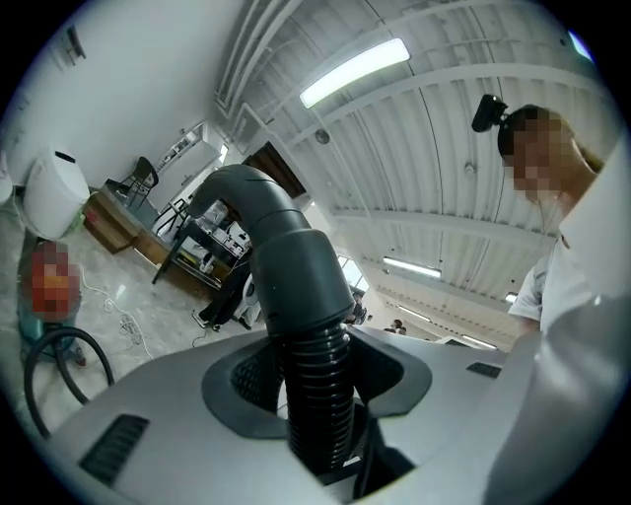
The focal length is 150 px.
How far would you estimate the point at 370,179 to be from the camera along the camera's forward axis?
81.54 inches

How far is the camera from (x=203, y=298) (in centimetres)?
194.0

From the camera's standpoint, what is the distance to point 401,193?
191.8 centimetres

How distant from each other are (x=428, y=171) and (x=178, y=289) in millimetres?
3512

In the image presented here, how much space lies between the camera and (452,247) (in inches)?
76.79

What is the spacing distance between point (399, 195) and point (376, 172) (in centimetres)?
50.0

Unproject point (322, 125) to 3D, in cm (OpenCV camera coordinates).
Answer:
(9.9, -157.1, 149.3)

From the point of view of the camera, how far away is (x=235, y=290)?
1.674 m

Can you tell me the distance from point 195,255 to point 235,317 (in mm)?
1331

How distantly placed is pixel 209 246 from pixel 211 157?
2.896m

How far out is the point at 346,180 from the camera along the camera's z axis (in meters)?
2.394

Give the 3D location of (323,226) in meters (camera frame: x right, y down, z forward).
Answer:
(0.221, -0.674, 3.589)

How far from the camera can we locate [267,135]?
6.997ft

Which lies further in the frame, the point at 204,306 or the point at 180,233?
the point at 180,233

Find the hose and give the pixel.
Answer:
(318, 395)

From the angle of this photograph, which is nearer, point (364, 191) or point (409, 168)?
point (409, 168)

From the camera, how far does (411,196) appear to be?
6.056 ft

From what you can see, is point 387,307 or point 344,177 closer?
point 344,177
